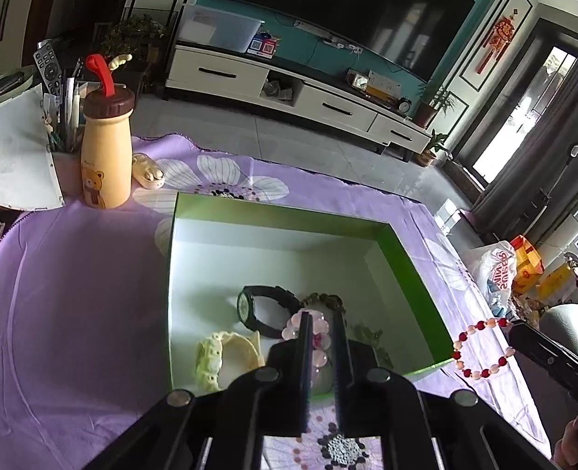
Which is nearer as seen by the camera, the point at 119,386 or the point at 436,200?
the point at 119,386

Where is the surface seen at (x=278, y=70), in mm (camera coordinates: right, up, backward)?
(-90, 1009, -1536)

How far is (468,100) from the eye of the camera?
6.878 ft

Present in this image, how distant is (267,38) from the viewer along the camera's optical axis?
1.466 metres

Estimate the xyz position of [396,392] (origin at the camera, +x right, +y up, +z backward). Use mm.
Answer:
(29, -44, -67)

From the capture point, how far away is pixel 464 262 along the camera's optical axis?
1105 mm

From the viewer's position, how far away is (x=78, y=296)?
8.67 inches

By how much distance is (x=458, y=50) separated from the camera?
1708 millimetres

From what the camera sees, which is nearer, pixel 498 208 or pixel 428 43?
pixel 428 43

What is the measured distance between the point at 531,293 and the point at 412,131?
149.3cm

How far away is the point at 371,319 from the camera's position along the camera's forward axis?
335 mm

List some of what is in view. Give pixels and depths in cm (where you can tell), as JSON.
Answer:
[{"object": "cream bangle", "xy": [223, 356]}, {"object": "yellow bear bottle", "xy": [105, 153], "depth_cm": 26.2}, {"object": "black watch", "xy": [261, 310]}, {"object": "pale pink bead bracelet", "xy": [315, 346]}, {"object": "green box", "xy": [282, 213], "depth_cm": 31.9}, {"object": "remote", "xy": [50, 66]}]

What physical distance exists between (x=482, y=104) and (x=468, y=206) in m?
1.084

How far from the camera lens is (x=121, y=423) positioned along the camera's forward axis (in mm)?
162

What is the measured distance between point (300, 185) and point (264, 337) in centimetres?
30.7

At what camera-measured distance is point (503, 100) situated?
81.36 inches

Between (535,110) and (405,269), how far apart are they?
311.1cm

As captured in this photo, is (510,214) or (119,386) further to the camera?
(510,214)
